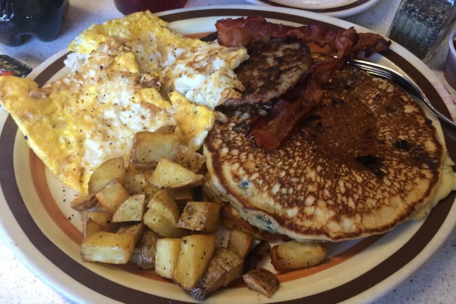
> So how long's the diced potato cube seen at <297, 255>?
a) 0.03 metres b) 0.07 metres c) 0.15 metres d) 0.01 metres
a)
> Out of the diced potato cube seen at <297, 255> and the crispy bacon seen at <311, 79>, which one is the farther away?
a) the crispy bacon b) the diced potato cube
a)
